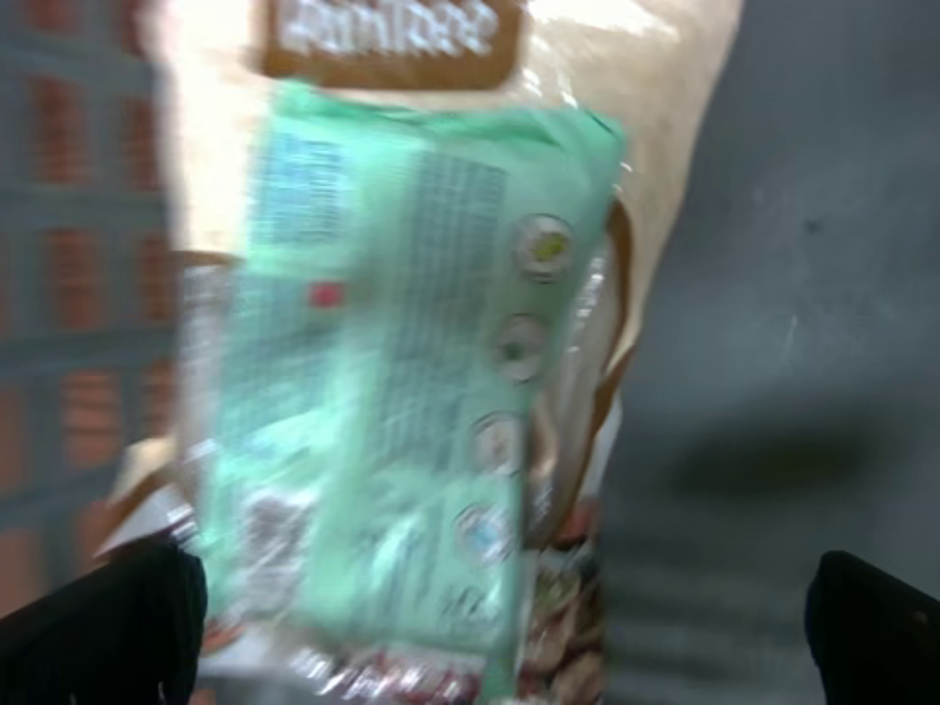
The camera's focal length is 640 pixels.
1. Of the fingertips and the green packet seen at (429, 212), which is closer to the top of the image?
The green packet seen at (429, 212) is closer to the top edge than the fingertips.
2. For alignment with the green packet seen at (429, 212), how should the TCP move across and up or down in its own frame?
To line the gripper up with the green packet seen at (429, 212) in its own frame, it should move 1.3cm left and 4.2cm up.
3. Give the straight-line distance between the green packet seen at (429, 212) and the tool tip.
The distance from the fingertips to the green packet is 7.0cm.
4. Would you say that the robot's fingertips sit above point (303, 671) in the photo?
Yes.
